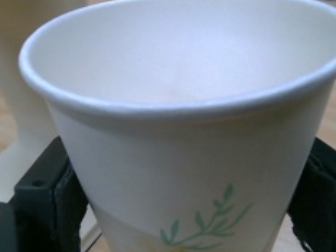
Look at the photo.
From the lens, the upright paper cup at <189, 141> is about 4.7 centimetres away.
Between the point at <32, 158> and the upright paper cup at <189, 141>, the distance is 20.4 centimetres.
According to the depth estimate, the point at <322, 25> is 6.9 centimetres from the camera.
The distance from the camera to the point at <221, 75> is 9.4 centimetres.
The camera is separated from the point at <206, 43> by 9.3 centimetres.
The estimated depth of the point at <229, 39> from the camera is 9.1 centimetres.
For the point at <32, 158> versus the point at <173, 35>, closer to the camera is the point at <173, 35>.
